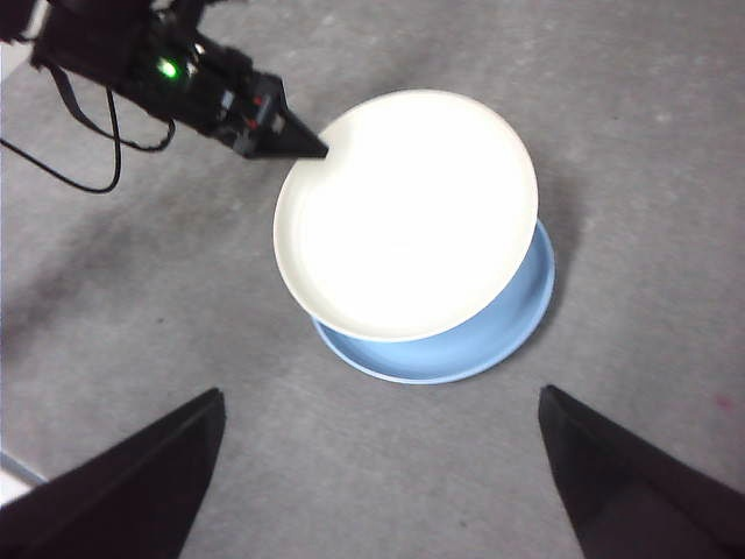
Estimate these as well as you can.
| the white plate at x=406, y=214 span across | 193 mm |
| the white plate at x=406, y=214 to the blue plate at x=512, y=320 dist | 115 mm |
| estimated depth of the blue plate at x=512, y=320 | 404 mm |
